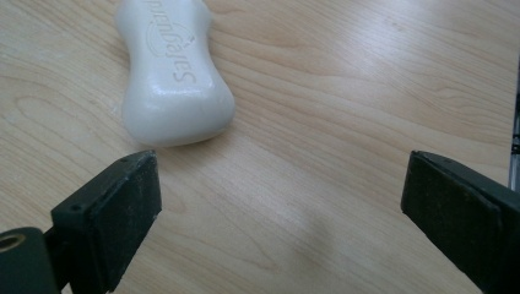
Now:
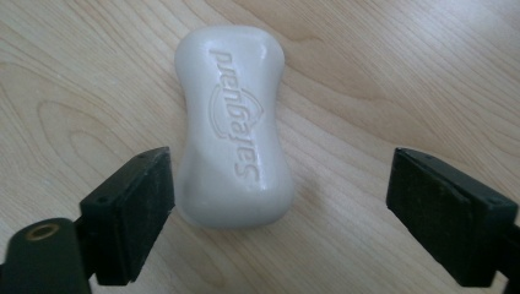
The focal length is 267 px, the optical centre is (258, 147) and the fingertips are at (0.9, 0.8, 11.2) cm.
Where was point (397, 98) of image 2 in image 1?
[316, 44]
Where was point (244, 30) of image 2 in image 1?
out of view
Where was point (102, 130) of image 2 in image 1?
[50, 93]
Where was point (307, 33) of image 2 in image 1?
[230, 8]
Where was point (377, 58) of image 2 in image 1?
[291, 19]
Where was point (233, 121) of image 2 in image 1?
[168, 45]
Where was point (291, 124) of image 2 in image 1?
[229, 70]
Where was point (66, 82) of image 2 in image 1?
[12, 59]
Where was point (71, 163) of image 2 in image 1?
[18, 123]
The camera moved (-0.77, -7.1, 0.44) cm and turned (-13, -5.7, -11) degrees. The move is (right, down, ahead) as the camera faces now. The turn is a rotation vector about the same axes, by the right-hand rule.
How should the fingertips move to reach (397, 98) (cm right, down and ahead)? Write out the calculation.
Same point in image 1: (316, 44)
Lens distortion: small
With the camera's turn undone = (316, 44) rotated by (13, 5.7, 11) degrees = (382, -20)
Shift in y = -20 − 98 = -118 px
Pixels from centre = -20 − 147 = -167 px
Depth = (focal length × move down − pixels from centre × move ahead) / shift = (267 × (-7.1) − (-167) × 0.44) / (-118) = (-1895.7 − (-73.48)) / (-118) = -1822.22 / (-118) = 15.4 cm
Right of the camera = (x − centre x) × depth / focal length = (397 − 258) × 15.4 / 267 = 8.0 cm
Down from the camera = (y − centre y) × depth / focal length = (98 − 147) × 15.4 / 267 = -2.8 cm
From the fingertips = (right, down, depth) − fingertips = (8.0, -2.8, 15.4) − (0.9, 0.8, 11.2) = (7.1, -3.6, 4.2) cm
Between the fingers? no
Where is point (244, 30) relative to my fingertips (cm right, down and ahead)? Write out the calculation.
Same point in image 1: out of view, so can't triangulate
Depth ≈ 12.1 cm
Right of the camera = (x − centre x) × depth / focal length = (244 − 258) × 12.1 / 267 = -0.6 cm
Down from the camera = (y − centre y) × depth / focal length = (30 − 147) × 12.1 / 267 = -5.3 cm
From the fingertips = (right, down, depth) − fingertips = (-0.6, -5.3, 12.1) − (0.9, 0.8, 11.2) = (-1.5, -6.1, 0.9) cm
Between the fingers? no
